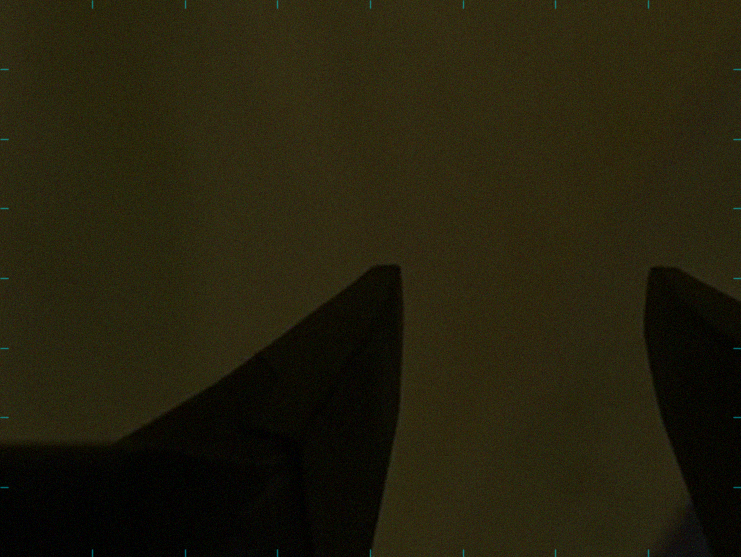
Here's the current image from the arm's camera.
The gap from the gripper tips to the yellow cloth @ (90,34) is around 123mm.
